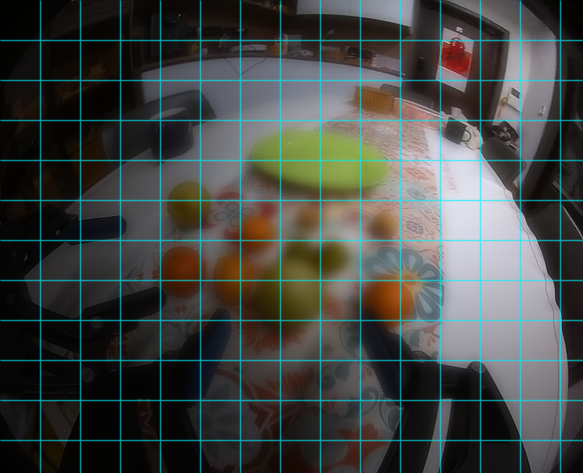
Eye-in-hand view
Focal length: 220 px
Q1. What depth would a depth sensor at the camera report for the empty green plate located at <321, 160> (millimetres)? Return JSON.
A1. {"answer_mm": 344}

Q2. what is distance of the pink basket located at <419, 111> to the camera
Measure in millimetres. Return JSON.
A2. {"answer_mm": 688}

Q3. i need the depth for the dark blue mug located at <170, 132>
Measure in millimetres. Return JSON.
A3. {"answer_mm": 323}

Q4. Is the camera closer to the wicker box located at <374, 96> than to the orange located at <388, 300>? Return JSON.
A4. {"answer": false}

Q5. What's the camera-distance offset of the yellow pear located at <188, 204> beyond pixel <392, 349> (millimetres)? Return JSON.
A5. {"answer_mm": 122}

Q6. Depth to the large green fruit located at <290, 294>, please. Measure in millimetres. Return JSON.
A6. {"answer_mm": 139}

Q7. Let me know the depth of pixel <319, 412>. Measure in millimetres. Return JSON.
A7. {"answer_mm": 120}

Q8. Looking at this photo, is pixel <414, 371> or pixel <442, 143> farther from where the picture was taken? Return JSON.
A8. {"answer": "pixel <442, 143>"}

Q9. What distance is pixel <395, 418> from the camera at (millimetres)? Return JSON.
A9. {"answer_mm": 113}

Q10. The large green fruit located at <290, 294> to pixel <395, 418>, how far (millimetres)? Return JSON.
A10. {"answer_mm": 121}

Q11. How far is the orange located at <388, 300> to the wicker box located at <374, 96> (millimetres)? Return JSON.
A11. {"answer_mm": 926}

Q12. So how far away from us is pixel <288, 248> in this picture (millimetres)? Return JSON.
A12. {"answer_mm": 189}

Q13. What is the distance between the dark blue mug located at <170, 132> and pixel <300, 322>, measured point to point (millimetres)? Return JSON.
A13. {"answer_mm": 392}

